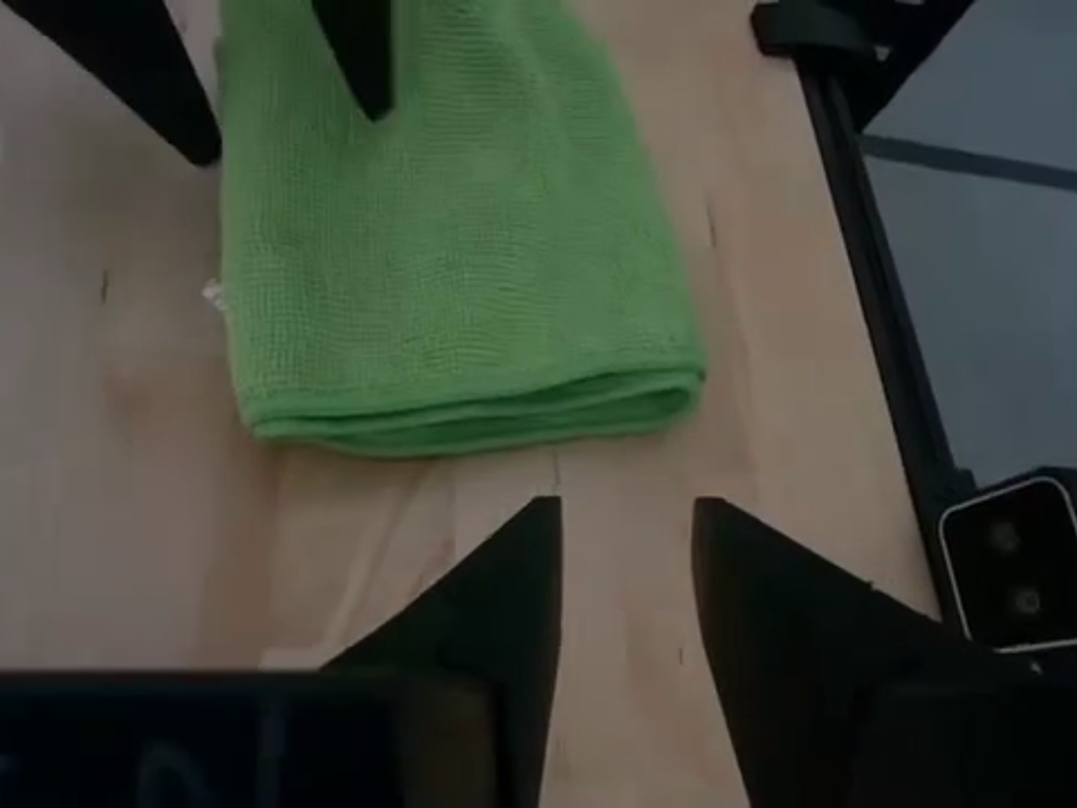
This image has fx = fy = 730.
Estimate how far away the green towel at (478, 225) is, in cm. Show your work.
Real size ≈ 12.6 cm
Edges: (222, 229), (666, 223)
Size in the image = √((666 − 222)² + (229 − 223)²) = 444 px
Depth = focal length × real size ÷ size in the image = 730 × 12.6 ÷ 444 = 20.7 cm
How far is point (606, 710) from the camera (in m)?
0.186
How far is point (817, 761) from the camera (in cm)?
6.5
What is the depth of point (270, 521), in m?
0.184
